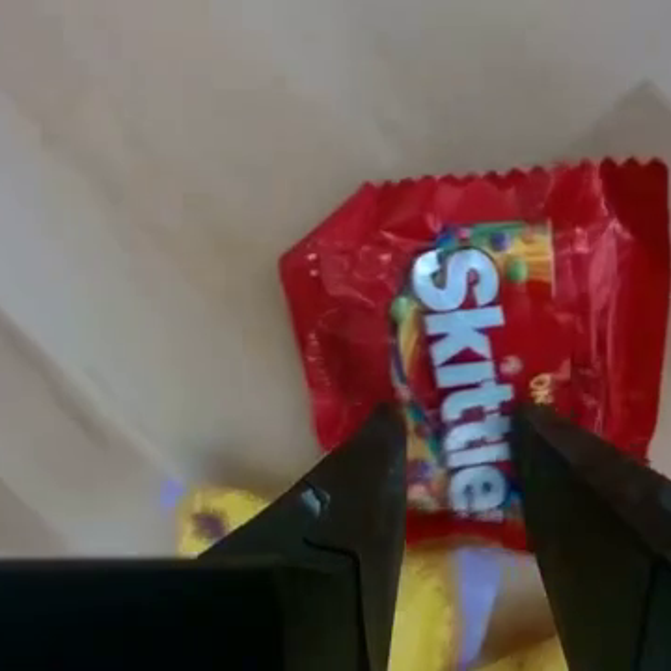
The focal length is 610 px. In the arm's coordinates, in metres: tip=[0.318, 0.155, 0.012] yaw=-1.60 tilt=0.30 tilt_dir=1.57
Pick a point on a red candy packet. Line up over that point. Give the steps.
Red candy packet: pixel (478, 286)
Spot straight below the gripper: (475, 435)
Offset right in the image ≈ -0.002 m
Offset up in the image ≈ 0.027 m
Image right, in the arm's axes = (cos(yaw), sin(yaw)) = (cos(-1.60), sin(-1.60)) = (-0.029, -1.000)
Image up, in the arm's axes = (-sin(yaw), cos(yaw)) = (1.000, -0.029)
Move = offset right × image right + offset up × image up = -0.002 × (-0.029, -1.000) + 0.027 × (1.000, -0.029) = (0.027, 0.001) m
Target = tip + move = (0.318, 0.155) + (0.027, 0.001) = (0.345, 0.156) m
Length of the move = √(0.027² + 0.001²) = 0.027 m
Lined up before moving (within 0.02 m)? 0.027 ≥ 0.02, so no
